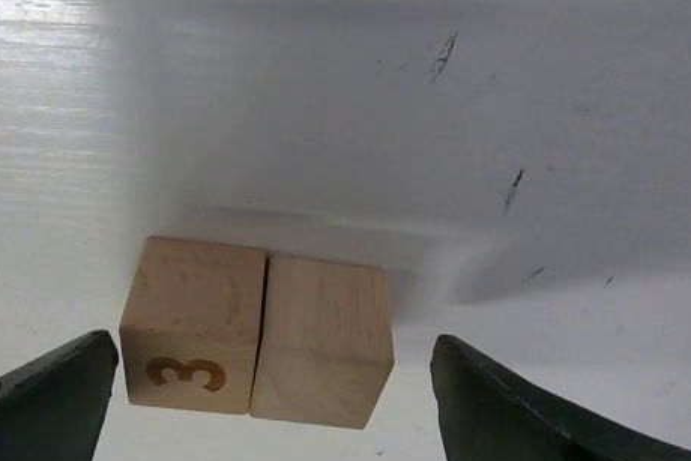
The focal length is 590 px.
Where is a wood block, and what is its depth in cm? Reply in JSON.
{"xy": [325, 367], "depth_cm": 13.1}
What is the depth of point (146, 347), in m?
0.130
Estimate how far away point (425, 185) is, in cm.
13.1
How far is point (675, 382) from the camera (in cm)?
18.1
